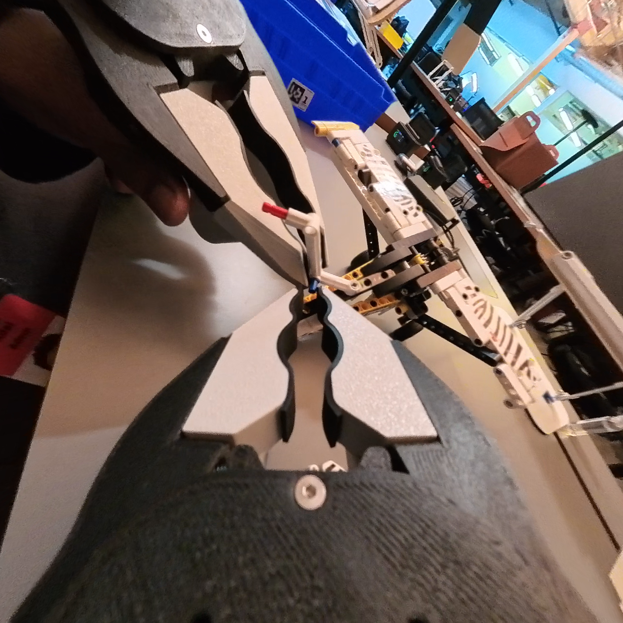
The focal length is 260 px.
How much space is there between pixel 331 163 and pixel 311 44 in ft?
0.46

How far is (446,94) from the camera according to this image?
227.1 centimetres

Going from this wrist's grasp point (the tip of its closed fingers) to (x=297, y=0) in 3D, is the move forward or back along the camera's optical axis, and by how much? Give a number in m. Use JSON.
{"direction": "forward", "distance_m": 0.292}

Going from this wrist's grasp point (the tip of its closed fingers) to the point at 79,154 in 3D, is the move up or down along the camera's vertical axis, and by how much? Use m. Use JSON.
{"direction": "up", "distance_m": 0.074}

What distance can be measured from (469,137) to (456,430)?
275.3 cm

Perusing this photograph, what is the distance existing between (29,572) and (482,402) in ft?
1.28

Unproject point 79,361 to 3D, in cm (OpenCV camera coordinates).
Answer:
(-11.3, 2.4, 12.8)

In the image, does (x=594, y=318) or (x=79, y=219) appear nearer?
(x=79, y=219)

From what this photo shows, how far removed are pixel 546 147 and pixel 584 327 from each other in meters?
1.29

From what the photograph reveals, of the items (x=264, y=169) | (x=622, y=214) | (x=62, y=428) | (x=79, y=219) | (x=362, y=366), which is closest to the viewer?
(x=362, y=366)

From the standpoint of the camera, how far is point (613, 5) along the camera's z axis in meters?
4.29

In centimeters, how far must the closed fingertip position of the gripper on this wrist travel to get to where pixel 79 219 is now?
16.9

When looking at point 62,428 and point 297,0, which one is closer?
point 62,428

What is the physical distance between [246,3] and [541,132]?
716.6 centimetres

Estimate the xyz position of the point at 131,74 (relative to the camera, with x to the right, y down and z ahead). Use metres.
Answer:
(-0.061, -0.081, 0.089)

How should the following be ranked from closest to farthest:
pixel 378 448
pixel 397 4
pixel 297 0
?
1. pixel 378 448
2. pixel 297 0
3. pixel 397 4

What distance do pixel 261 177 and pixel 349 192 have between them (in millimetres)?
288

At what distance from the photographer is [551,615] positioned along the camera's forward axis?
0.04 metres

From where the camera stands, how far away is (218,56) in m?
0.12

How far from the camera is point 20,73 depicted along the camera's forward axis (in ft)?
0.33

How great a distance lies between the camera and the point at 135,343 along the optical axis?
0.14 meters

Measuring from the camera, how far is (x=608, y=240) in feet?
1.15

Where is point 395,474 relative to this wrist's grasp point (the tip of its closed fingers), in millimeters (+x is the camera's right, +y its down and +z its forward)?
(17, 47, -100)

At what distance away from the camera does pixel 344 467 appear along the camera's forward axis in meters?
0.18

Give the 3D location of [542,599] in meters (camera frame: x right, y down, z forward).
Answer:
(0.034, 0.042, 0.038)

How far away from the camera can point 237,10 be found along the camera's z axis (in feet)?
0.39

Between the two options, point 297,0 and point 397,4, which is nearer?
point 297,0
